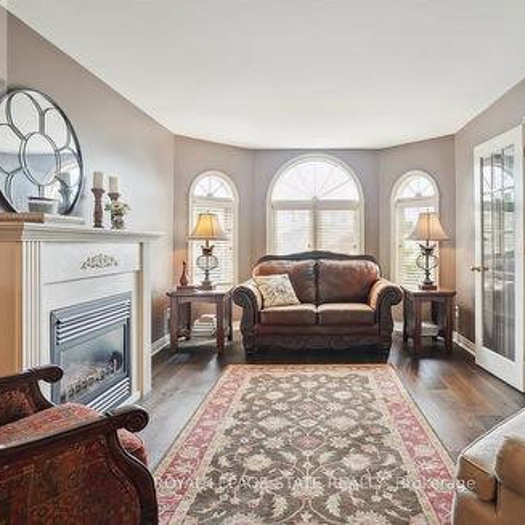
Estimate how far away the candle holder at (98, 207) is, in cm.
277.1
